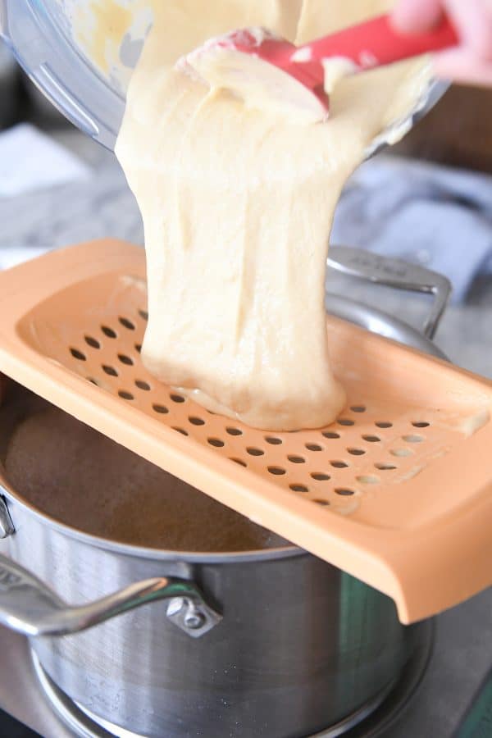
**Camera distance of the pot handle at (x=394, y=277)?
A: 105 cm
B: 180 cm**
A

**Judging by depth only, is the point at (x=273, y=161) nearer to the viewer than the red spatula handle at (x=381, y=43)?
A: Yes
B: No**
B

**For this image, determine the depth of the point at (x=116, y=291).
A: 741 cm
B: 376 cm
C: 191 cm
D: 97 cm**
D

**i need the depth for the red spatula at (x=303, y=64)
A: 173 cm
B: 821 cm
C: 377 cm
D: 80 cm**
D

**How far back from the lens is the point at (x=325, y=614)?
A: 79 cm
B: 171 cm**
A

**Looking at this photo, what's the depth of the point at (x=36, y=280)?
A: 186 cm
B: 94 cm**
B

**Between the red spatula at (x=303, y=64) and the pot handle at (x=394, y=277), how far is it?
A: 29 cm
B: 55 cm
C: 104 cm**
A

